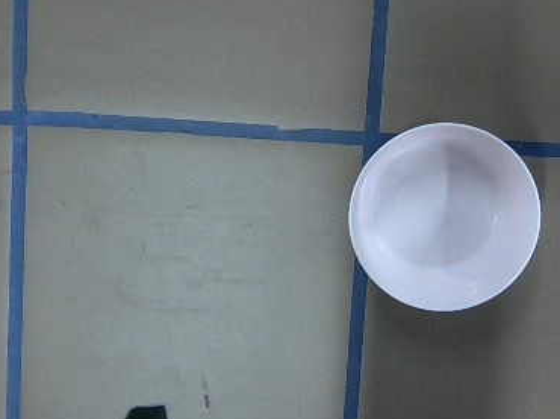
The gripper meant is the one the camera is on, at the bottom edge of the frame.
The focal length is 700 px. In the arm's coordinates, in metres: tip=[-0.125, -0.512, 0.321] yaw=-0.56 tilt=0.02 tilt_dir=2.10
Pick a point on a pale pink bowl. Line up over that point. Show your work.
Pale pink bowl: at (444, 217)
Going straight down, the gripper lands at: (350, 210)
Gap right in the image ≈ 0.064 m
Gap up in the image ≈ -0.010 m
Image right, in the arm's axes = (cos(yaw), sin(yaw)) = (cos(-0.56), sin(-0.56)) = (0.847, -0.531)
Image up, in the arm's axes = (-sin(yaw), cos(yaw)) = (0.531, 0.847)
Move = gap right · image right + gap up · image up = 0.064 · (0.847, -0.531) + (-0.010) · (0.531, 0.847) = (0.049, -0.042) m
Target = tip + move = (-0.125, -0.512) + (0.049, -0.042) = (-0.076, -0.554) m
Length of the move = √(0.049² + (-0.042)²) = 0.065 m
Lined up before moving (within 0.02 m)? 0.065 ≥ 0.02, so no
